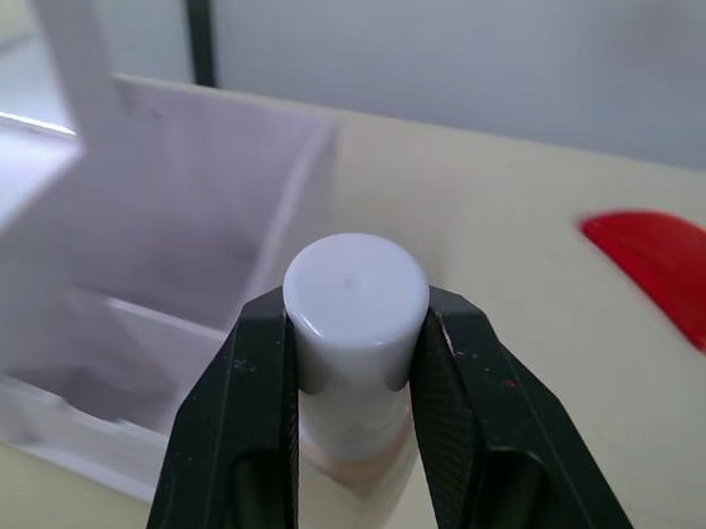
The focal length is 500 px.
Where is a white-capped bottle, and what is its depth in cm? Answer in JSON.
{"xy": [356, 293], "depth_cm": 8.3}
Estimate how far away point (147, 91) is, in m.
0.279
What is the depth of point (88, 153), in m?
0.253
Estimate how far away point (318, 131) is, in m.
0.286
